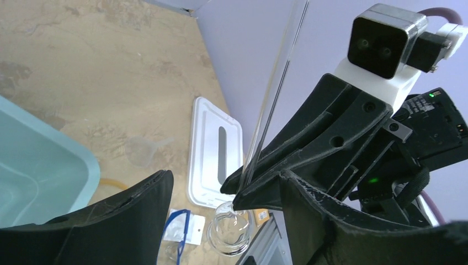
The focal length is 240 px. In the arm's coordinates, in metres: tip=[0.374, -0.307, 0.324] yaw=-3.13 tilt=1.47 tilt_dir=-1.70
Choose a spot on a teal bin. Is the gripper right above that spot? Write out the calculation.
Teal bin: at (49, 165)
Going straight down, the gripper lands at: (33, 228)
Error right in the picture ≈ -0.039 m (as if seen from straight overhead; perspective puts the point's pixel right of the landing spot)
Error up in the picture ≈ 0.045 m
Picture right, in the arm's axes = (cos(yaw), sin(yaw)) = (cos(-3.13), sin(-3.13)) = (-1.000, -0.012)
Picture up, in the arm's axes = (-sin(yaw), cos(yaw)) = (0.012, -1.000)
Move = error right · picture right + error up · picture up = -0.039 · (-1.000, -0.012) + 0.045 · (0.012, -1.000) = (0.040, -0.045) m
New position = tip + move = (0.374, -0.307) + (0.040, -0.045) = (0.414, -0.352) m
Distance to move = √(0.040² + (-0.045)²) = 0.060 m
Lined up (within 0.02 m)? 0.060 ≥ 0.02, so no
